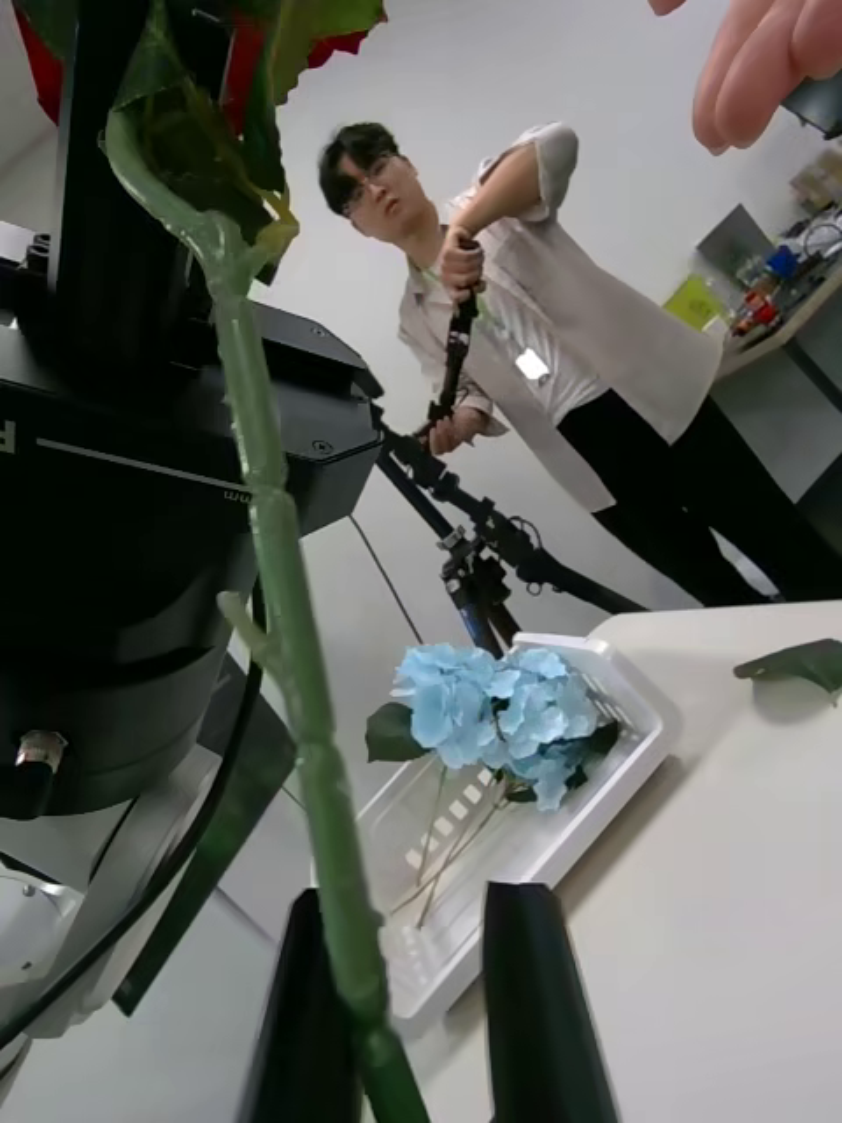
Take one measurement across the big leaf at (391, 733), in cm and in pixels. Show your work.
Real span: about 6.3 cm
Opposite edges: (384, 704), (398, 762)
Span in pixels = sqrt((398 - 384)^2 + (762 - 704)^2) = 60 px
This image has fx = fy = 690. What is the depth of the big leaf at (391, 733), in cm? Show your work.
Distance from the camera = focal length * real span / span in pixels = 690 * 6.3 / 60 = 72.5 cm
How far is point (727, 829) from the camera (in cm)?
49.5
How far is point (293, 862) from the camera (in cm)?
210.2
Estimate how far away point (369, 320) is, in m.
2.309
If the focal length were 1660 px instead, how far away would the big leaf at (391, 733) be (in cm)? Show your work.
Distance from the camera = focal length * real span / span in pixels = 1660 * 6.3 / 60 = 174.3 cm
